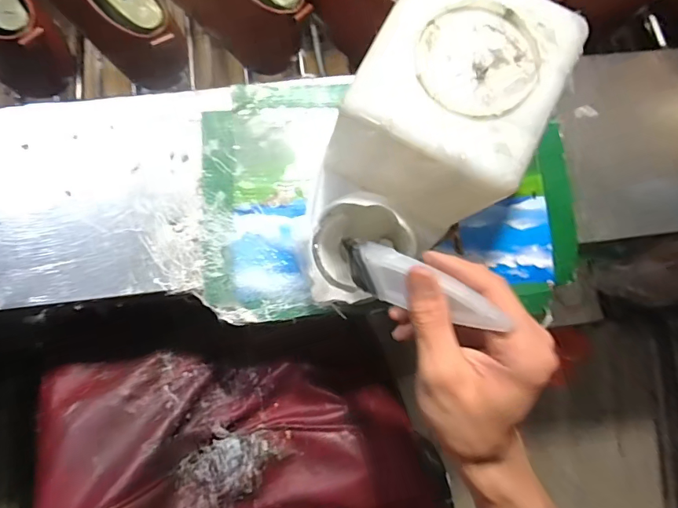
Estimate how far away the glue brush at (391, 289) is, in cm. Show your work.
Edge pixels: (345, 248), (513, 326)
True size parallel to the image plane ≈ 12.7 cm
Size in the image = sqrt((513 - 345)^2 + (326 - 248)^2) = 185 px
Focal length ≈ 440 px
Distance from the camera = focal length * true size / size in the image = 440 * 12.7 / 185 = 30.2 cm
